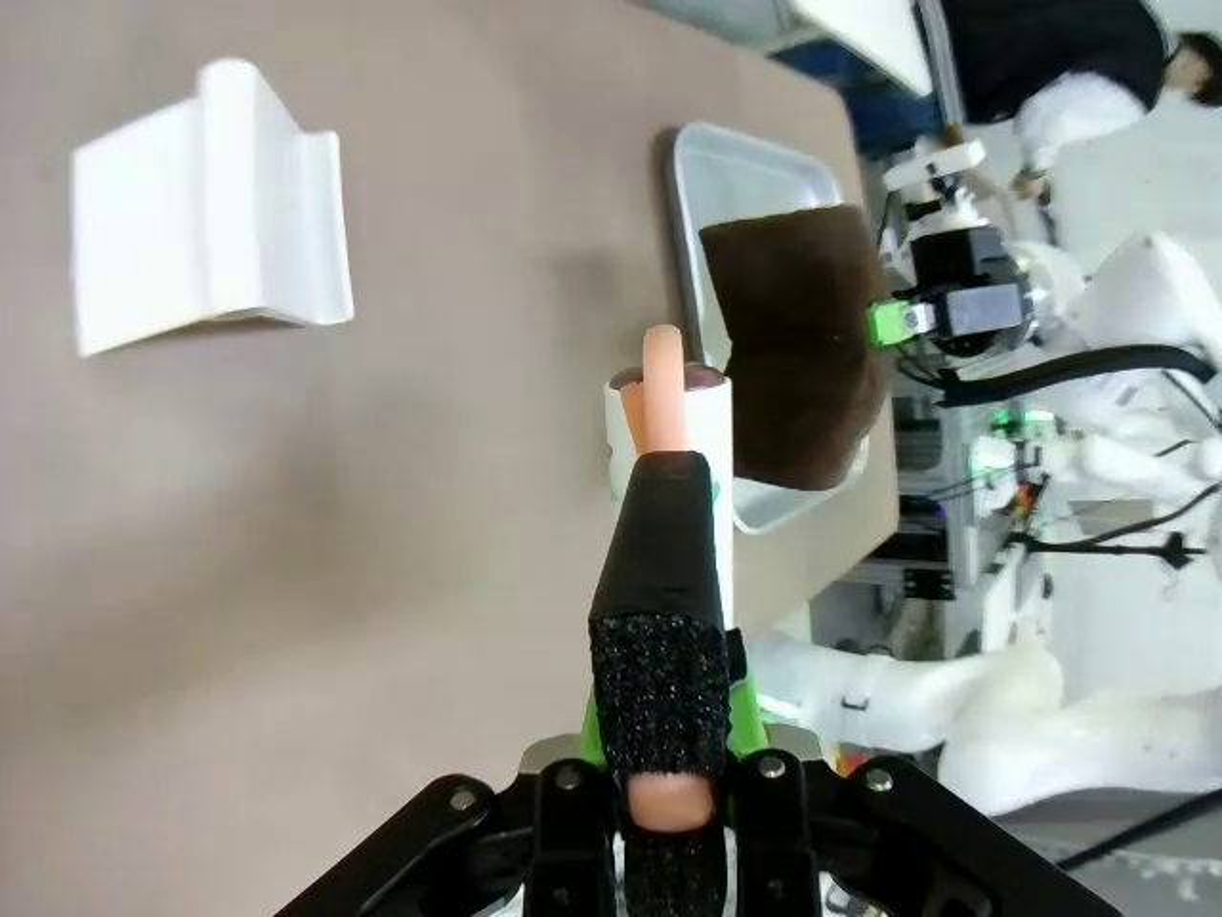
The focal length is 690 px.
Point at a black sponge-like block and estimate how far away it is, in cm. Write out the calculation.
Location: (659, 663)
Edge pixels: (594, 696), (728, 696)
Span in the image = 728 - 594 = 134 px
Actual span ≈ 2.1 cm
Depth = focal length · actual span / span in the image = 690 · 2.1 / 134 = 10.8 cm
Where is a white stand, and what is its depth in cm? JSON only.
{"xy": [205, 201], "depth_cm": 22.5}
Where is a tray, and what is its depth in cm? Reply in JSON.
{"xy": [728, 172], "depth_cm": 60.9}
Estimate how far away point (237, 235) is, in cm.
23.0
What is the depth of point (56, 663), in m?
0.241
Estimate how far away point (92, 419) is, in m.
0.259
